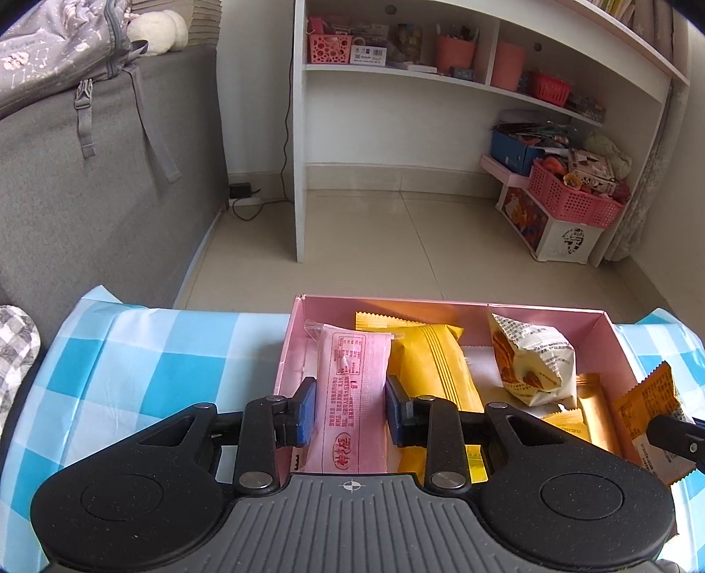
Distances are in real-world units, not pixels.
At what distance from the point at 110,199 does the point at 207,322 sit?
0.961 ft

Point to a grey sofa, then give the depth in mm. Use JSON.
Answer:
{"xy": [102, 185], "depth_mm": 323}

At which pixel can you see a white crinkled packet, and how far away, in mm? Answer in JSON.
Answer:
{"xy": [535, 361], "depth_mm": 175}

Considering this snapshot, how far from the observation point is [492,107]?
89.2cm

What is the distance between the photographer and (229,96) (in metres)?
0.759

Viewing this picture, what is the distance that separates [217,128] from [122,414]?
827mm

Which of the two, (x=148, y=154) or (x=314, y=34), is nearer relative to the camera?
(x=148, y=154)

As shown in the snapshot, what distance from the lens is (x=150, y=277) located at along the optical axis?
1.619 feet

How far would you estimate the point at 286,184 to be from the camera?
955mm

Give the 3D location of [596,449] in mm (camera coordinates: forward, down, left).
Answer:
(59, 36, -60)

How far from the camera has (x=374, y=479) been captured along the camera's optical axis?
62mm

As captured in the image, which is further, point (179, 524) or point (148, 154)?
point (148, 154)

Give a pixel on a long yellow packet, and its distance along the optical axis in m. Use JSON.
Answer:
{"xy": [434, 366], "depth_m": 0.178}

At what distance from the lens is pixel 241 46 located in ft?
2.180

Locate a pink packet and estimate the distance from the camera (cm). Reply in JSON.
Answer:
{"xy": [352, 388], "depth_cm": 14.0}

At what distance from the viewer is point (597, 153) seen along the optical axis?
0.710m

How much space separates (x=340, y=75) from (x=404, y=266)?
0.603 m

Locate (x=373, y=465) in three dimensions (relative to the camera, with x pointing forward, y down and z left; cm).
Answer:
(12.2, 6.5, -0.8)

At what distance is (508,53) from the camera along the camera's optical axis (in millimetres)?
620

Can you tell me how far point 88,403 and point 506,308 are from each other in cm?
31.6

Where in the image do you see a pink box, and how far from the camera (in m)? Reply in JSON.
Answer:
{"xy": [547, 313], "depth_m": 0.219}

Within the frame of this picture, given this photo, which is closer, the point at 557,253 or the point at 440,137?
the point at 557,253
